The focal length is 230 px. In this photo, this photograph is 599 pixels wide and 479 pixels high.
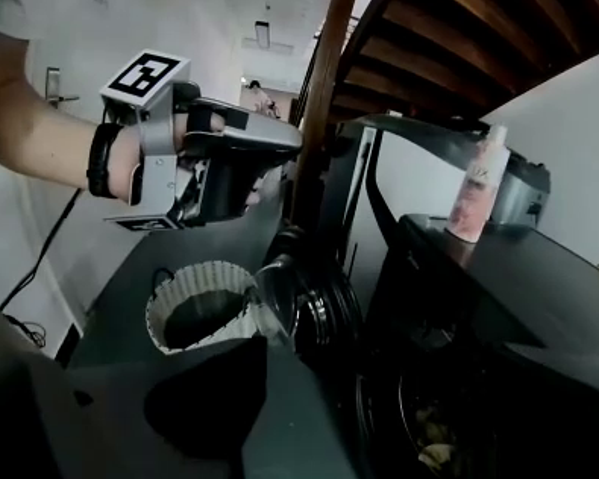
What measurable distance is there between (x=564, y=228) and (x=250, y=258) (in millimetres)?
2160

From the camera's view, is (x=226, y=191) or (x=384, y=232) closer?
(x=226, y=191)

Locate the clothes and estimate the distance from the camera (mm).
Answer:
[434, 438], 464 mm

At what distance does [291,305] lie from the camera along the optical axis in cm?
58.4

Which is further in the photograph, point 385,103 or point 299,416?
point 385,103

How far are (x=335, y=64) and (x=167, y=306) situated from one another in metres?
1.662

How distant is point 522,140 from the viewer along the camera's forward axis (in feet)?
3.317

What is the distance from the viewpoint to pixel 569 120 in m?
0.650

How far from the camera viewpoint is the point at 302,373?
3.126 ft

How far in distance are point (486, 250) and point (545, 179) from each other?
43.83 inches

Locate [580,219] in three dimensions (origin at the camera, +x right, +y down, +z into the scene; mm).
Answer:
(1546, -115, 657)

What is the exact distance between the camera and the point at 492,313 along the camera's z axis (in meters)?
0.194

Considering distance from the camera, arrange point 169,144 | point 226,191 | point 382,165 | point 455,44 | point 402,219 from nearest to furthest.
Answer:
point 169,144, point 226,191, point 402,219, point 382,165, point 455,44

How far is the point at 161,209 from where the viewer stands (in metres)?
0.181

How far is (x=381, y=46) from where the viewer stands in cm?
106.1

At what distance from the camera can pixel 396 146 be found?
0.636m

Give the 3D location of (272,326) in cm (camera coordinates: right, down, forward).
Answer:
(-9.2, 26.7, 70.7)

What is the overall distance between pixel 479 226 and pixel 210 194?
41.3 centimetres
